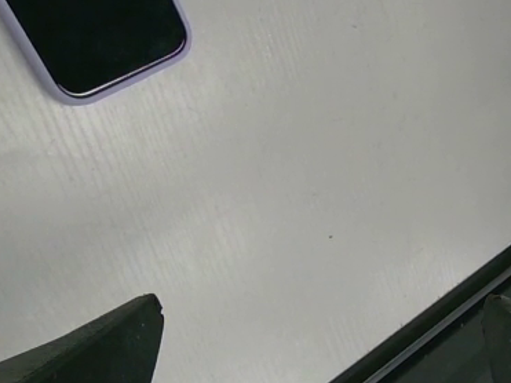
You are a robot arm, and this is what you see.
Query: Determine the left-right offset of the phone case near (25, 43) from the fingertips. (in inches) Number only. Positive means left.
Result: 5.1
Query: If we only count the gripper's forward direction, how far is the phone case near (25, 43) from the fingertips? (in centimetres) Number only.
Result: 13.4
